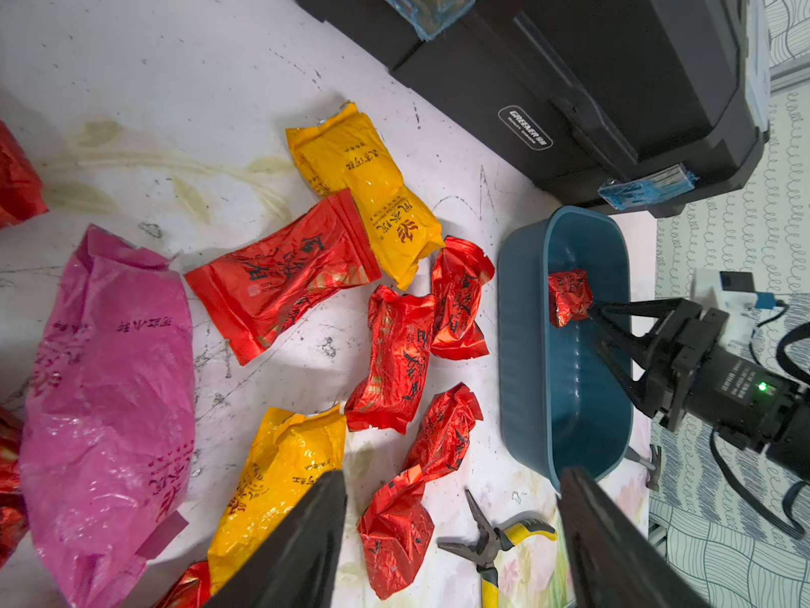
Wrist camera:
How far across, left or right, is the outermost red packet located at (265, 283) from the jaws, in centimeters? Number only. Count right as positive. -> -10.6
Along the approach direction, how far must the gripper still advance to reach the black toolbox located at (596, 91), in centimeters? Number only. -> 20.8
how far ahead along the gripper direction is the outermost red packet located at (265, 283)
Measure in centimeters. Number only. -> 11.3
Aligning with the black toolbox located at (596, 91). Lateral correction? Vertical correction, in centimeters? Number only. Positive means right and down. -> +10.0, -10.0
